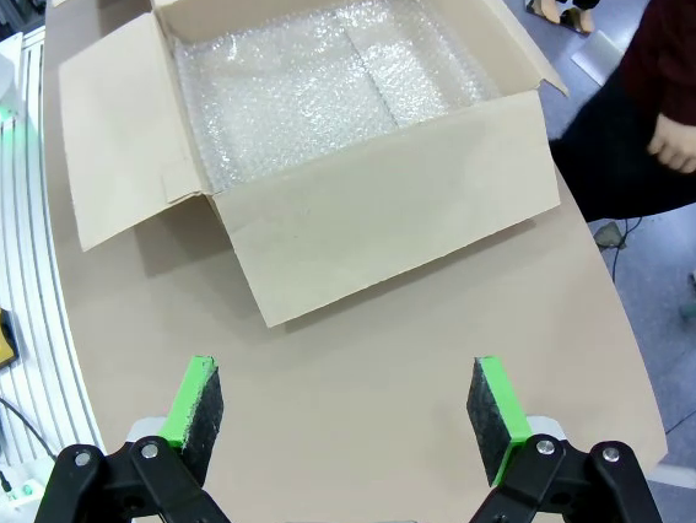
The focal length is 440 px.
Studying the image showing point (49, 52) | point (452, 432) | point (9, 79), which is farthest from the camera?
point (9, 79)

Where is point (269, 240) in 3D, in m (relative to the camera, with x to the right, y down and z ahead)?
(-0.068, -0.019, 0.379)

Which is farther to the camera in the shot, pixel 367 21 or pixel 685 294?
pixel 685 294

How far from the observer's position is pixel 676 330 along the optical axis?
133.1 cm

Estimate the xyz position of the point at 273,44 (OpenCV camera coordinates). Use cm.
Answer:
(-9.5, -27.5, 51.2)

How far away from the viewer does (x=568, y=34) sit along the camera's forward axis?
1.688 metres

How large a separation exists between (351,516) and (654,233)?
5.331ft

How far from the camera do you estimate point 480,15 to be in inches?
17.55

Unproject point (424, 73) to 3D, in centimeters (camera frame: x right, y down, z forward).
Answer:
(9.3, -23.2, 50.7)

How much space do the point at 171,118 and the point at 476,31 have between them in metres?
0.355

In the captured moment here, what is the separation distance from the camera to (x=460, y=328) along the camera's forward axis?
0.443 metres

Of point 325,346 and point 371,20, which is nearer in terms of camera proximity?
point 325,346

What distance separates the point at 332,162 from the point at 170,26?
28.1 cm

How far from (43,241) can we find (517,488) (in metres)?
0.723

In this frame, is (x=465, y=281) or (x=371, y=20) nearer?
(x=465, y=281)

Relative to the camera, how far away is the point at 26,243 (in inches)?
22.73

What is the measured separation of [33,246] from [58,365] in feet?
0.638

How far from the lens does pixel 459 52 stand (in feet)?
1.637

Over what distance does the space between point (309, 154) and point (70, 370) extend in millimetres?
456

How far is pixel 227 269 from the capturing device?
0.441 metres

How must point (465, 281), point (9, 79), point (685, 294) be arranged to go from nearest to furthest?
point (465, 281), point (9, 79), point (685, 294)

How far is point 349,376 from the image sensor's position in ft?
1.389

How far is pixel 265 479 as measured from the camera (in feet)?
1.283
